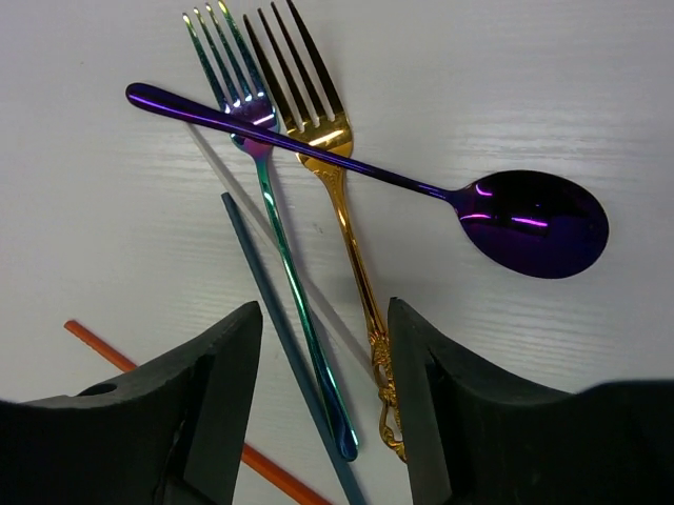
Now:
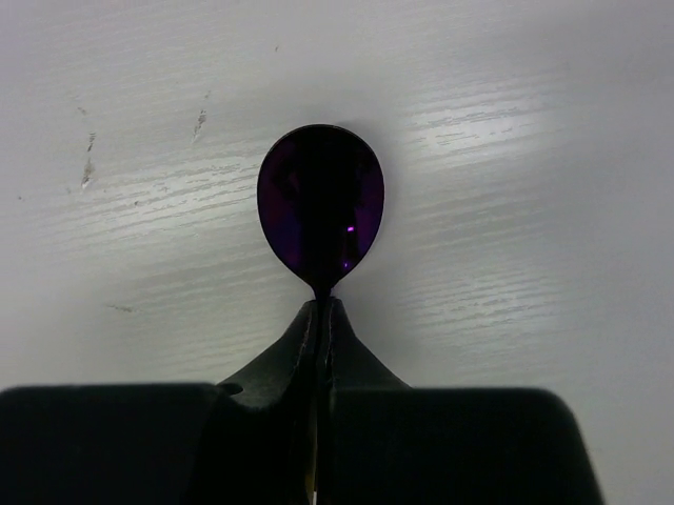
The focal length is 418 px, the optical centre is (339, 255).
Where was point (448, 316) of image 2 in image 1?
[550, 30]
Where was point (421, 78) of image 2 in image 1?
out of view
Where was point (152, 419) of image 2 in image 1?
on the gripper
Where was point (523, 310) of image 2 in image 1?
[625, 34]
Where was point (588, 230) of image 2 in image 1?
out of view
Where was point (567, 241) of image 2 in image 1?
out of view
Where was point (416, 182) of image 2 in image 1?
out of view
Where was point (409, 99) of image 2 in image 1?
out of view
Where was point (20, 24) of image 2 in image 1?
out of view
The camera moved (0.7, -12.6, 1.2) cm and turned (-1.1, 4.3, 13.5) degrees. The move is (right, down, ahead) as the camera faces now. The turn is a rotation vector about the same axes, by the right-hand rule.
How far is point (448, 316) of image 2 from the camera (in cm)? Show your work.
In image 1: (550, 30)
Lens distortion: small
Corrected for the turn = (550, 30) rotated by (1.1, -4.3, -13.5) degrees = (457, -12)
Shift in y = -12 - 316 = -328 px
Pixels from centre = -12 - 255 = -267 px
Depth = (focal length × move down - pixels from centre × move ahead) / shift = (418 × (-12.6) - (-267) × 1.2) / (-328) = (-5266.8 - (-320.4)) / (-328) = -4946.4 / (-328) = 15.1 cm
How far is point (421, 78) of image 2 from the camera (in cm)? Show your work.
In image 1: out of view, so can't triangulate
Estimated depth ≈ 13.0 cm
